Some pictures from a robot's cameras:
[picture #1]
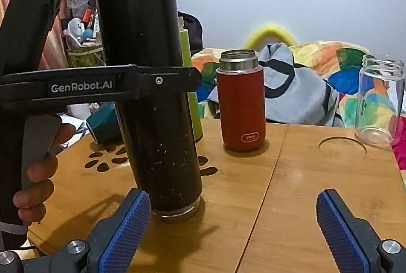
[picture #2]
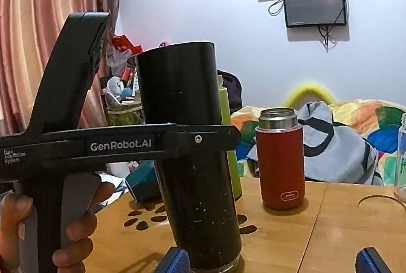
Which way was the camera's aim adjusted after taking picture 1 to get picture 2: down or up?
up
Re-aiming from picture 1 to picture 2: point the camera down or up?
up
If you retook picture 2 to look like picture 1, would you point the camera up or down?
down
